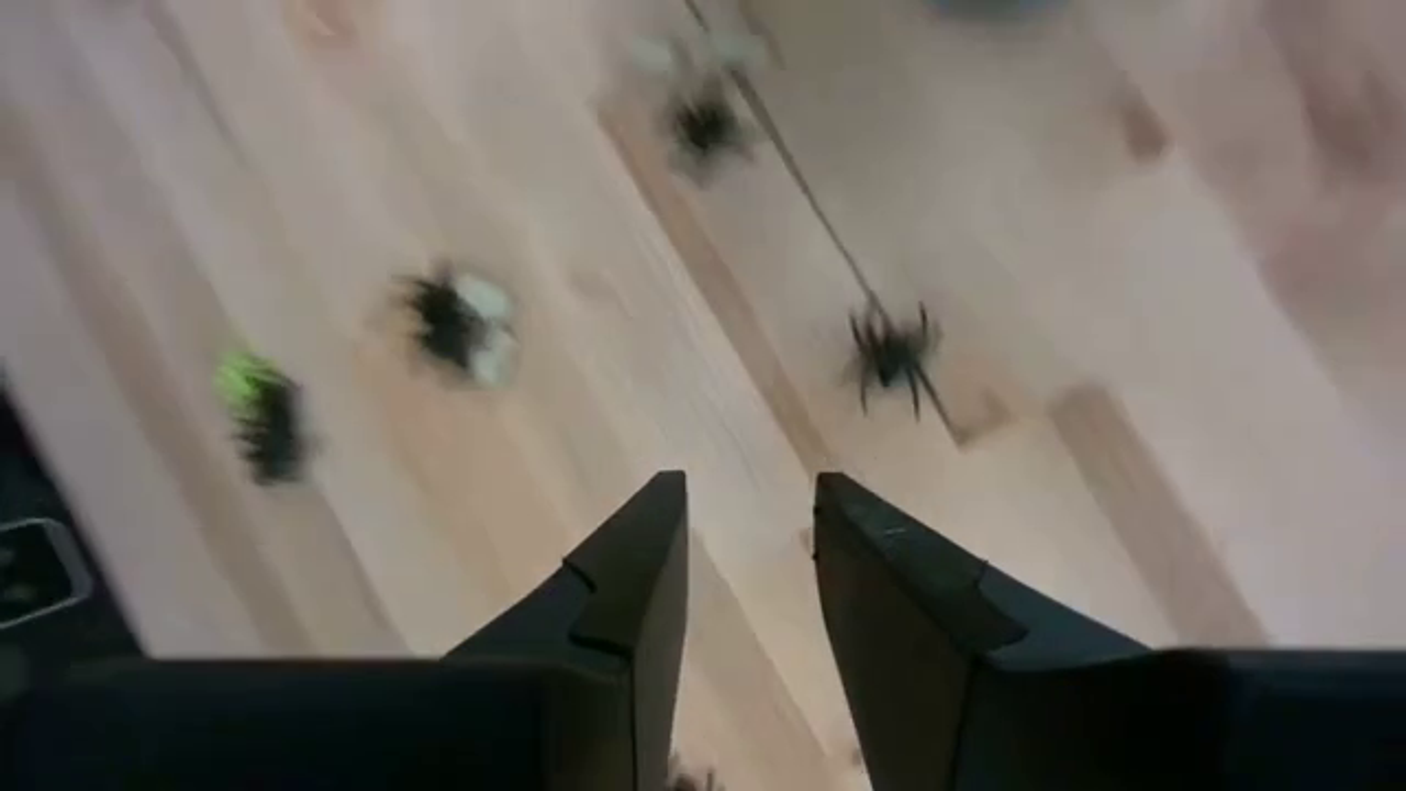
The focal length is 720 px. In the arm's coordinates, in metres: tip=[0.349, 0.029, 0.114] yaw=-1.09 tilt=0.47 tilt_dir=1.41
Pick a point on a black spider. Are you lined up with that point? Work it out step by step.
Black spider: pixel (890, 350)
Where the gripper would land: (877, 420)
Gap right in the picture: about 0.004 m
Gap up in the picture: about 0.021 m
Picture right, in the arm's axes = (cos(yaw), sin(yaw)) = (cos(-1.09), sin(-1.09)) = (0.462, -0.887)
Picture up, in the arm's axes = (-sin(yaw), cos(yaw)) = (0.887, 0.462)
Move = gap right * picture right + gap up * picture up = 0.004 * (0.462, -0.887) + 0.021 * (0.887, 0.462) = (0.020, 0.006) m
New position = tip + move = (0.349, 0.029) + (0.020, 0.006) = (0.369, 0.035) m
Length of the move = sqrt(0.020^2 + 0.006^2) = 0.021 m
Lined up (within 0.02 m)? 0.021 >= 0.02, so no
